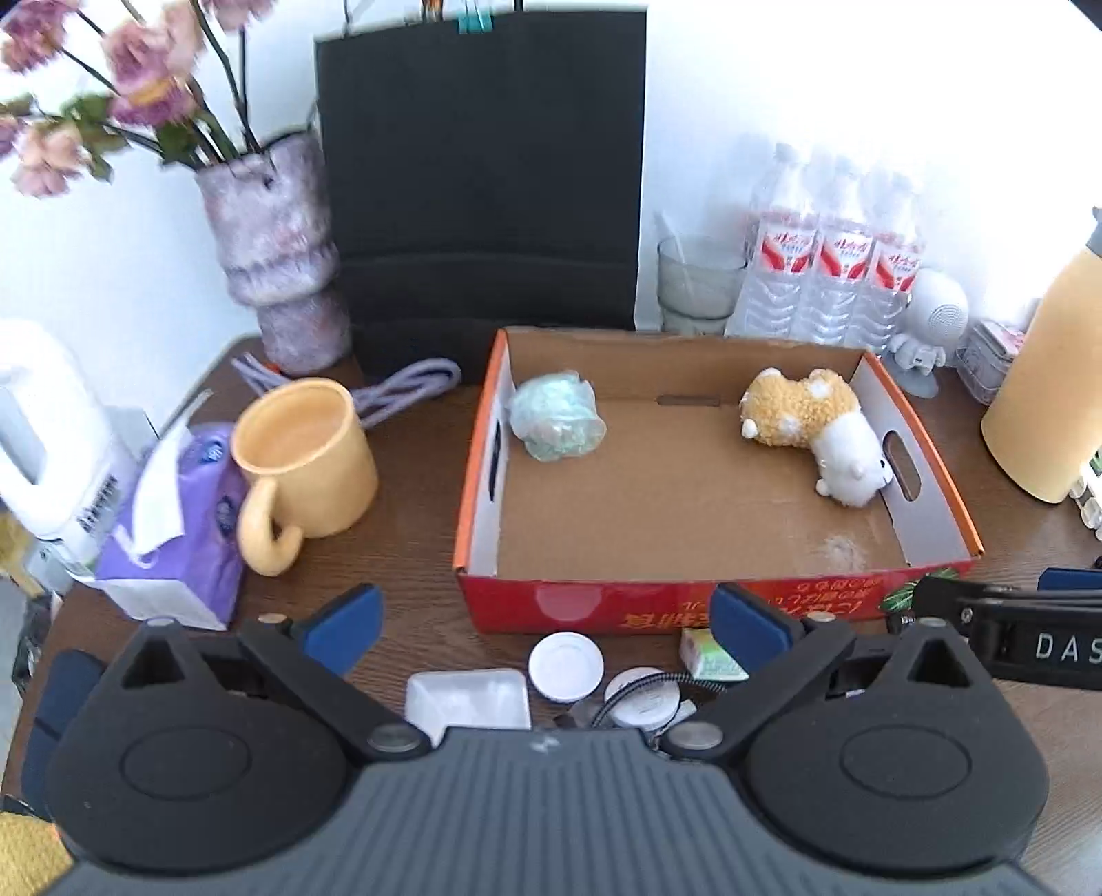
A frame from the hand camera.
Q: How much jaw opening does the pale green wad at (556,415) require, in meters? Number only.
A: 0.065
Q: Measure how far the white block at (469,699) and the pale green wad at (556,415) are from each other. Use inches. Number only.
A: 8.0
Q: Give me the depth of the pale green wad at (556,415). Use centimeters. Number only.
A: 36.3
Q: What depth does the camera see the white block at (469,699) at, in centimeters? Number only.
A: 23.7
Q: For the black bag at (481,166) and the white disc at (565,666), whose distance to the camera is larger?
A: black bag
